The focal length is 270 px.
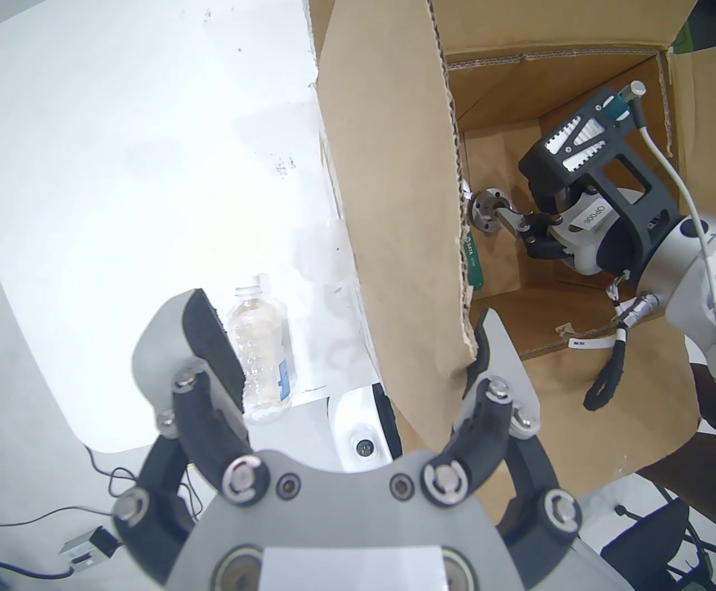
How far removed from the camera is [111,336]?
341 millimetres

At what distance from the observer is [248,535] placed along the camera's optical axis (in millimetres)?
49

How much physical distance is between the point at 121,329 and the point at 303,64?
1.339 feet

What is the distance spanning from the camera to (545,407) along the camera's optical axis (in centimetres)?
20.9

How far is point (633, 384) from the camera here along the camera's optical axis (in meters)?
0.213

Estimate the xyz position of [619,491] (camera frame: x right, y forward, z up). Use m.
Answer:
(1.561, 1.358, -1.106)

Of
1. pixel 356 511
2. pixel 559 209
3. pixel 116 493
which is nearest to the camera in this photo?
pixel 356 511

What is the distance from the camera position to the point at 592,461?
0.213m

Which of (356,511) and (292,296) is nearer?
(356,511)

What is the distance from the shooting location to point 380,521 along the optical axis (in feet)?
0.168

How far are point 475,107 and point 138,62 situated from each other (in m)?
0.392

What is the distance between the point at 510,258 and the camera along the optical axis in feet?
1.225

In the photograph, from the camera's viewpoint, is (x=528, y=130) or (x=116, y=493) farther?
(x=116, y=493)

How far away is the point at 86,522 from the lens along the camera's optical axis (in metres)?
1.011

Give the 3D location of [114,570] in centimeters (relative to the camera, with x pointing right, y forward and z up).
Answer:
(-106.1, 104.6, -123.4)

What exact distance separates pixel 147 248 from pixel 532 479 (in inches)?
16.29

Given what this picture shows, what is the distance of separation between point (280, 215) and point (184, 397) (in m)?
0.296

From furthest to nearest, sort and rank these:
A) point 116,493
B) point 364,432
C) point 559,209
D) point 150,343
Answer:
point 116,493 > point 364,432 > point 559,209 > point 150,343

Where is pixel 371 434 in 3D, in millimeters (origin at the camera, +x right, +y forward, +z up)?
(64, 712, -365)

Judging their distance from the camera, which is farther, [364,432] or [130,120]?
[364,432]

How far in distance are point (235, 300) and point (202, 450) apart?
0.308 meters

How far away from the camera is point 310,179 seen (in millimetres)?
332

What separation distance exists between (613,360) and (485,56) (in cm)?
24.0
